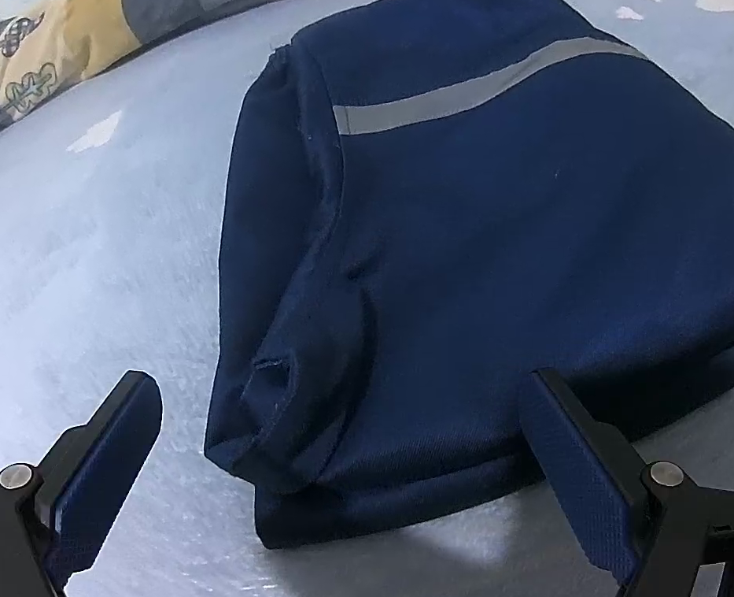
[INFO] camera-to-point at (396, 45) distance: 25.4 cm.
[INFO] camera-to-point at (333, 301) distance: 16.0 cm.
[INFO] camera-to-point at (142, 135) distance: 39.5 cm.
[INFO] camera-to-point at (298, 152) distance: 21.4 cm.
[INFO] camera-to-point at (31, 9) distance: 58.5 cm.
